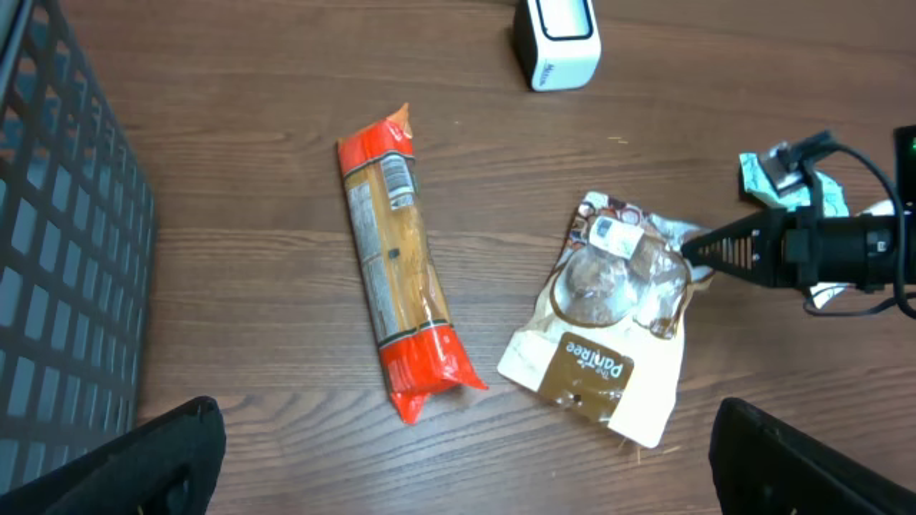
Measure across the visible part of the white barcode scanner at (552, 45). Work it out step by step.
Physical size ≈ 10.7 cm
Edge pixels: (515, 45), (600, 45)
Size in pixels = 600 − 515 = 85 px
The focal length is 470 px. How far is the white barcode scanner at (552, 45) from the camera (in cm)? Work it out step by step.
Depth = focal length × physical size / size in pixels = 470 × 10.7 / 85 = 59.2 cm
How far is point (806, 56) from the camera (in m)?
0.75
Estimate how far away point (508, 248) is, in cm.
50.7
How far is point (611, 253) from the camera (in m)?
0.49
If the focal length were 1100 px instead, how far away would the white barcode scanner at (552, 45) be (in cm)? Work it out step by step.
Depth = focal length × physical size / size in pixels = 1100 × 10.7 / 85 = 138.5 cm
